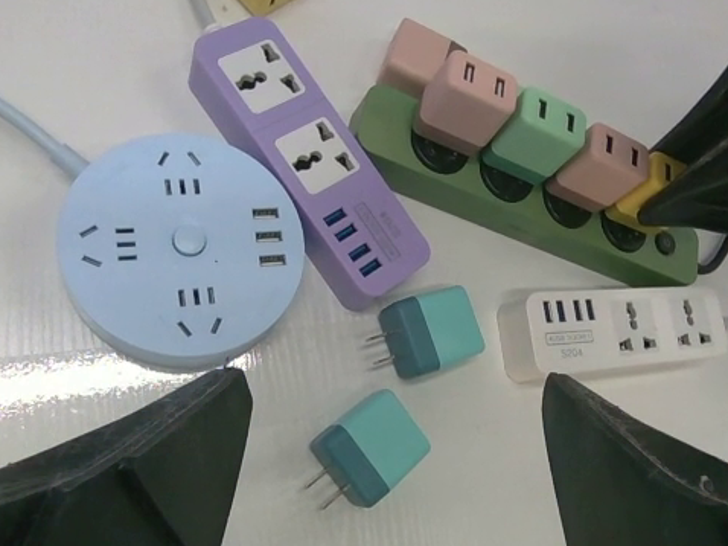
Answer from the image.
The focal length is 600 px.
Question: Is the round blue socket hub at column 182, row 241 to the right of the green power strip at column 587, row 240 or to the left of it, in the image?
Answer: Left.

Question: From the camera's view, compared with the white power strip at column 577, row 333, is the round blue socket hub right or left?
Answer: Left.

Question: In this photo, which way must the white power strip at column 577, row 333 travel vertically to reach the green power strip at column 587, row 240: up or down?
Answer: Up.

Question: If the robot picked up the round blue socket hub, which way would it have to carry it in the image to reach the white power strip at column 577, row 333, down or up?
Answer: Down.

